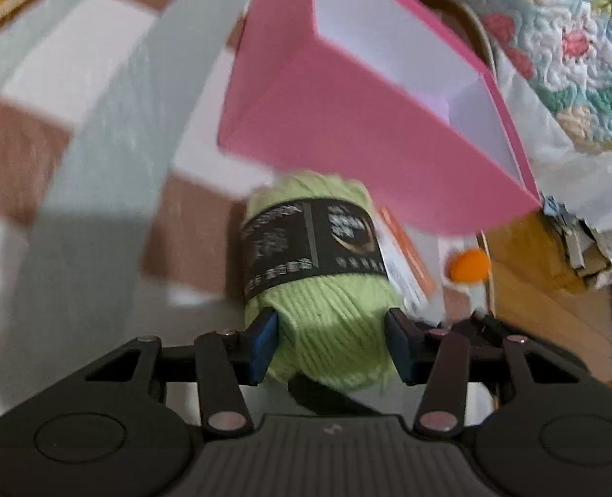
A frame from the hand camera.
- Camera-to-checked cloth @ (60, 103) range?
- 17 cm
- I need the actual distance from the light green yarn ball @ (326, 321) to the open pink box @ (351, 142), not the on-screen one.
- 12 cm
- How much farther from the viewer is the open pink box @ (351, 142) than the light green yarn ball @ (326, 321)?
- 7 cm
- Find the distance between point (350, 143) and the camera.
- 22 cm
- Point (367, 338) or point (267, 71), farther from camera?
- Point (267, 71)
- Depth to point (218, 165), please.
- 22 cm
- What distance separates point (249, 19) from the camera?
- 28 cm
- Say the depth of point (374, 120).
- 20 cm
